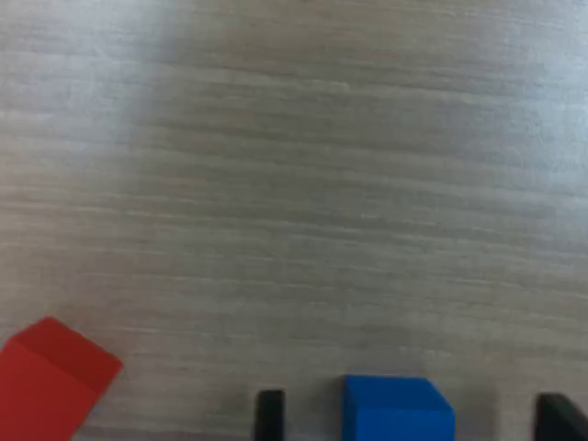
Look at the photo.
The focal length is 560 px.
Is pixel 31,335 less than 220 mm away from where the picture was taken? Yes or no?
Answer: Yes.
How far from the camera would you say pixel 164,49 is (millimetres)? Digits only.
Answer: 160
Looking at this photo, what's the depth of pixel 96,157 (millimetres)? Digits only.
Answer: 161
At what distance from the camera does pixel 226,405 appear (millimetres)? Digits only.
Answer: 166
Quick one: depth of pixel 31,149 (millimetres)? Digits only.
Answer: 160
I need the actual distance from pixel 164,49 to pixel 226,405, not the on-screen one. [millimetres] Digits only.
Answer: 104
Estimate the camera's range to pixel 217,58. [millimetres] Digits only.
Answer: 161
